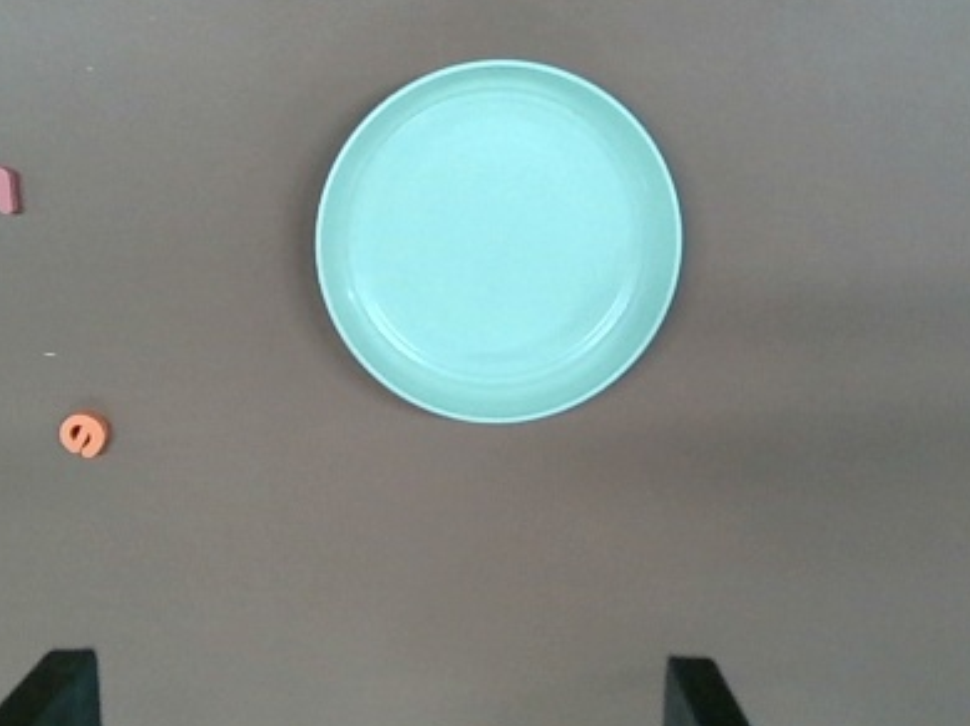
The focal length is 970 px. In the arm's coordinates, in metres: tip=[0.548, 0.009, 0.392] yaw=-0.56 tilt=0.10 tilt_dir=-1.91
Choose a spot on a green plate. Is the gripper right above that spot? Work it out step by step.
Green plate: pixel (498, 239)
Going straight down, the gripper lands at: (412, 286)
Offset right in the image ≈ 0.049 m
Offset up in the image ≈ 0.025 m
Image right, in the arm's axes = (cos(yaw), sin(yaw)) = (cos(-0.56), sin(-0.56)) = (0.847, -0.531)
Image up, in the arm's axes = (-sin(yaw), cos(yaw)) = (0.531, 0.847)
Move = offset right × image right + offset up × image up = 0.049 × (0.847, -0.531) + 0.025 × (0.531, 0.847) = (0.055, -0.005) m
Goal = tip + move = (0.548, 0.009) + (0.055, -0.005) = (0.603, 0.004) m
Distance to move = √(0.055² + (-0.005)²) = 0.055 m
Lined up (within 0.02 m)? 0.055 ≥ 0.02, so no
